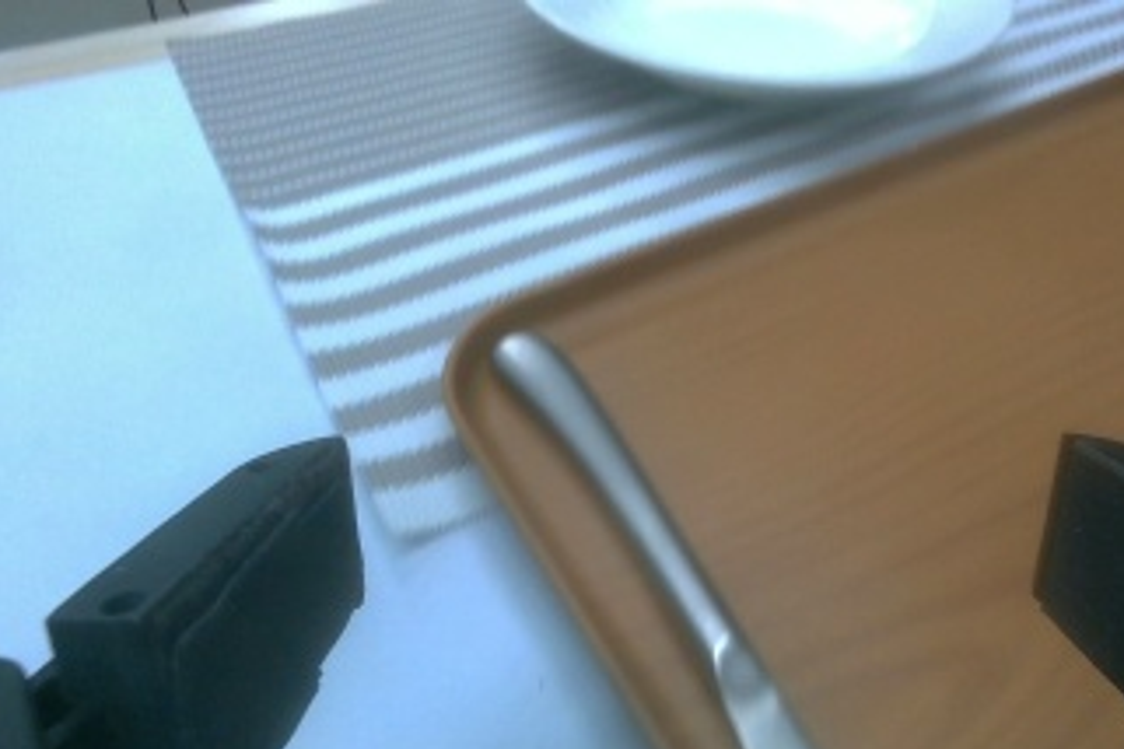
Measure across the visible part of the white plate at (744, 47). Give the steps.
Real size ≈ 14.7 cm
Opposite edges: (590, 47), (985, 47)
Size in the image = 985 - 590 = 395 px
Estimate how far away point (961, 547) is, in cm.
18.1
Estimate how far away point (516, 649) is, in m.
0.17
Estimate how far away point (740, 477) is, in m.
0.19
